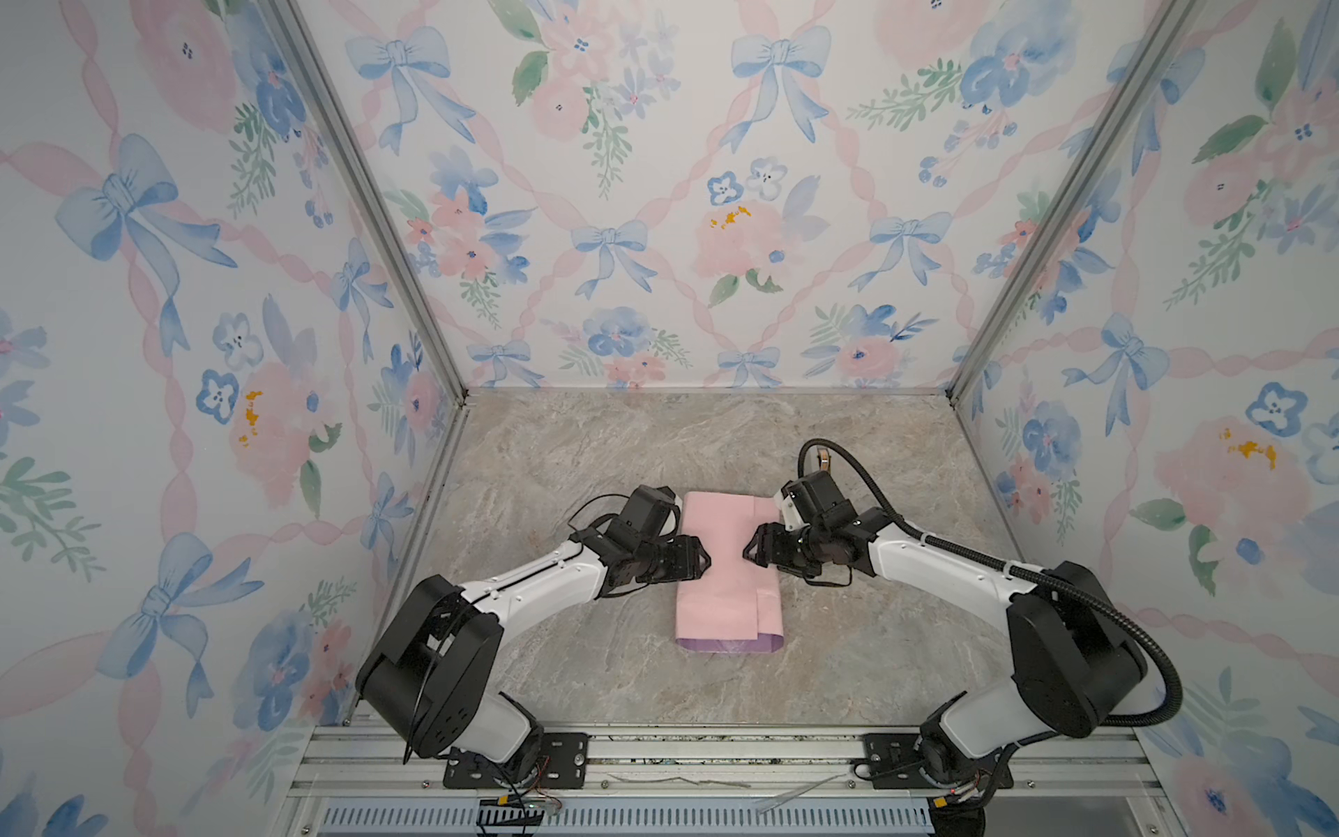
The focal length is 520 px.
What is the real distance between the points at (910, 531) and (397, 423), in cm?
94.0
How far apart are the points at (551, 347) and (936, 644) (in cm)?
96.6
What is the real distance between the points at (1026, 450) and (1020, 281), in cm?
33.5
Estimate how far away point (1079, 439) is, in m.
0.91
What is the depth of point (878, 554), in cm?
62.1
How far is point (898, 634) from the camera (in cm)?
88.7
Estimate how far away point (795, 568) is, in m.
0.80
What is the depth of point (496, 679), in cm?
83.0
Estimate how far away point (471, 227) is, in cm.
96.9
